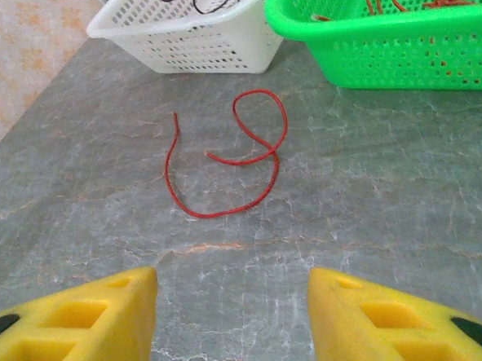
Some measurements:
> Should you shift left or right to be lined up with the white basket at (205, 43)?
Looks like left.
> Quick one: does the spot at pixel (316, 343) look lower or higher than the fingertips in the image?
The spot at pixel (316, 343) is lower in the image.
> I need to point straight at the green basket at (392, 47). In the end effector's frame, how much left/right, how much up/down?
Move the gripper 114mm right and 48mm up.
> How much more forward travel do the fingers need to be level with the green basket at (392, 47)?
About 171mm along the axis.
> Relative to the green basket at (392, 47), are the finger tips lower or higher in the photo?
In the photo, the finger tips appear lower than the green basket at (392, 47).
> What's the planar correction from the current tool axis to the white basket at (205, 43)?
Shift 29mm left and 39mm up.
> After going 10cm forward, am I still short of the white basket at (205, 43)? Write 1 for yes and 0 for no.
1
